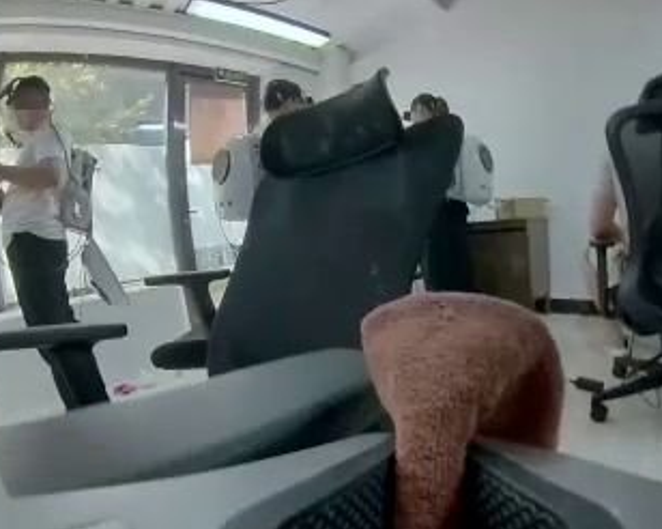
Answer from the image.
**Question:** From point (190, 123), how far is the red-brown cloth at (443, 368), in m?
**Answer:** 3.792

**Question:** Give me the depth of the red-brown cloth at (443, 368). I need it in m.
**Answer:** 0.093

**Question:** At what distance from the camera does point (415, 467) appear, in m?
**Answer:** 0.082

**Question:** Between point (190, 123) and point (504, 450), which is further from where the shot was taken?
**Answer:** point (190, 123)

